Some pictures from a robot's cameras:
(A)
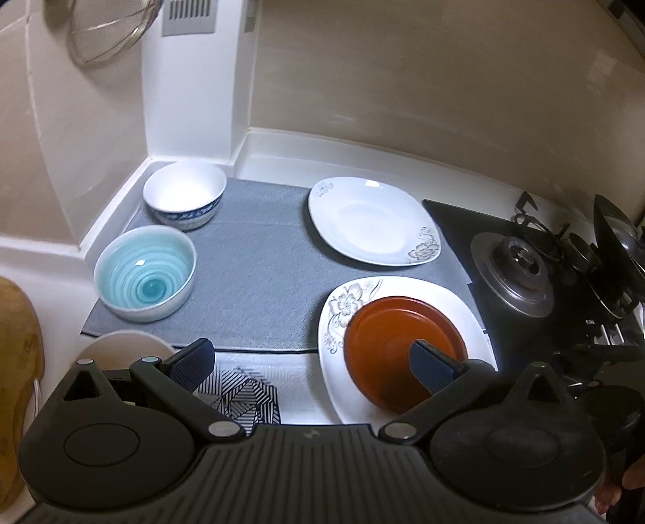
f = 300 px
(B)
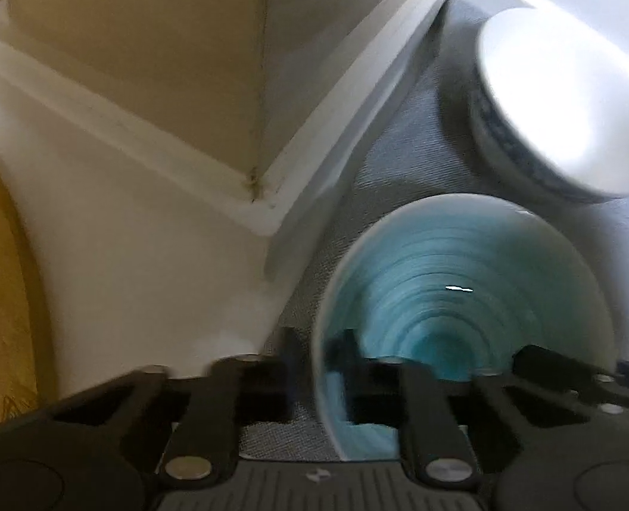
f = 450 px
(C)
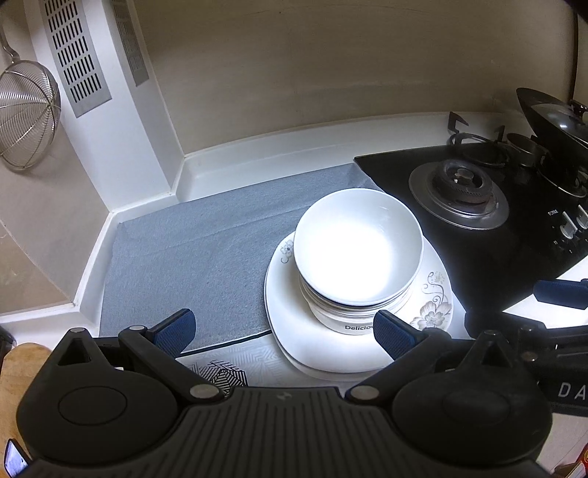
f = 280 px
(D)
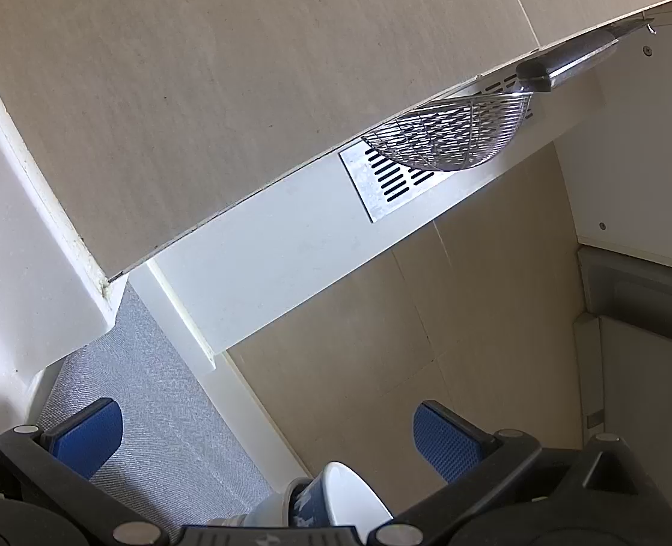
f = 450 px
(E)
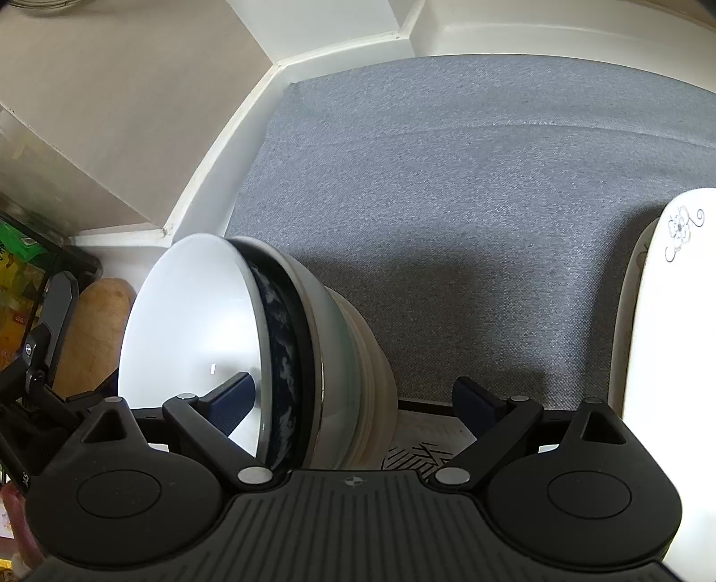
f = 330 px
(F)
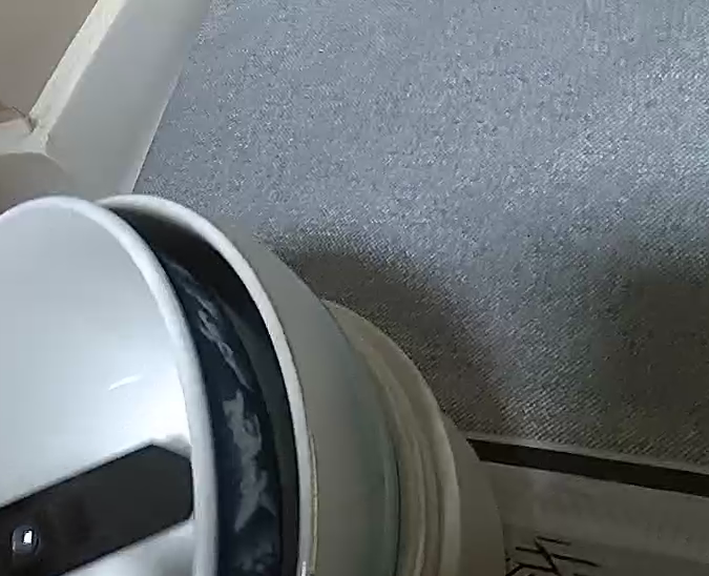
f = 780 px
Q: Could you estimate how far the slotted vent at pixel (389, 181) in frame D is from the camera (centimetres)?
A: About 66.8 centimetres.
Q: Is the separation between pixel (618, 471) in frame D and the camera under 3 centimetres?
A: No.
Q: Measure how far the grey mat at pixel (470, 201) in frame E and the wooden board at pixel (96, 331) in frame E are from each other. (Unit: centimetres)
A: About 40.4 centimetres.
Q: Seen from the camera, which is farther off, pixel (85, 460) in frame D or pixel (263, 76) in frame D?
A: Pixel (263, 76) in frame D.
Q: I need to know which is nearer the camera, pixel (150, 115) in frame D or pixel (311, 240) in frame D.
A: Pixel (150, 115) in frame D.
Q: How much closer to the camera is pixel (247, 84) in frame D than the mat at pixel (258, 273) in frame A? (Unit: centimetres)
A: 18.7 centimetres.
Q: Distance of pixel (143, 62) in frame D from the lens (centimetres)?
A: About 17.4 centimetres.
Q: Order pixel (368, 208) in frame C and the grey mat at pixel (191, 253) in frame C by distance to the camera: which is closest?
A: Pixel (368, 208) in frame C.
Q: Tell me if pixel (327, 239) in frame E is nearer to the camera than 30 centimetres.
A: Yes.
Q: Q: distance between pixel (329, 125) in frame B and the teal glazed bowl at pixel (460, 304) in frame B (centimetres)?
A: About 9.4 centimetres.
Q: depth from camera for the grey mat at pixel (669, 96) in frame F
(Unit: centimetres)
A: About 19.3 centimetres.
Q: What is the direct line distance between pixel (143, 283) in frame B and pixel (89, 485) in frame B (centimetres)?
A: About 14.4 centimetres.
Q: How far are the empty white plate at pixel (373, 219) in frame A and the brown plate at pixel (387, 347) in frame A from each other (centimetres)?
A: About 23.4 centimetres.
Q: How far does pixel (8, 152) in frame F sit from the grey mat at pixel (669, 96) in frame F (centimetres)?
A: About 25.0 centimetres.
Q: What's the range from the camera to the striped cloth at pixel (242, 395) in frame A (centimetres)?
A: About 27.0 centimetres.
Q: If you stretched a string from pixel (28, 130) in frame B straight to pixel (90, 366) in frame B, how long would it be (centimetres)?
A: About 13.8 centimetres.
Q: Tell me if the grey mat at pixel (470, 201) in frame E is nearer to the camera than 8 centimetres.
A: No.
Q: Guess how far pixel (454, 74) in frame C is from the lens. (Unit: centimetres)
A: About 49.4 centimetres.
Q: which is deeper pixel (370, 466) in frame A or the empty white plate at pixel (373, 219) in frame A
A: The empty white plate at pixel (373, 219) in frame A.
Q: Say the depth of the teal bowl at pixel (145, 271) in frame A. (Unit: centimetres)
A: About 32.6 centimetres.
